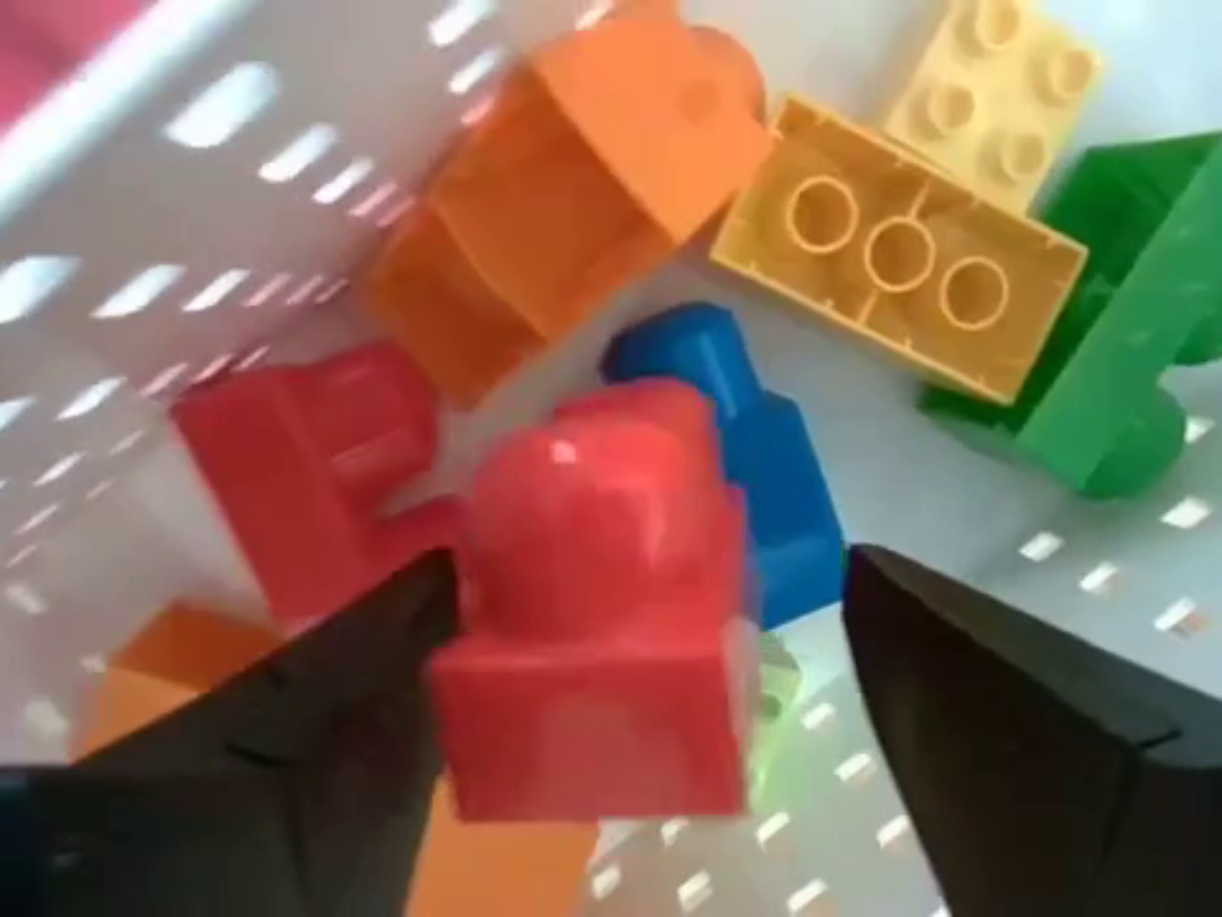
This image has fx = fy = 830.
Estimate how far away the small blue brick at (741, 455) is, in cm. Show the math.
Real span ≈ 5.9 cm
Opposite edges: (653, 316), (834, 602)
Span in pixels = √((834 − 653)² + (602 − 316)²) = 338 px
Depth = focal length × real span ÷ span in pixels = 830 × 5.9 ÷ 338 = 14.5 cm
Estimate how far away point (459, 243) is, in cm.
12.8
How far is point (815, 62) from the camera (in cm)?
16.3
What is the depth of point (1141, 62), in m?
0.169
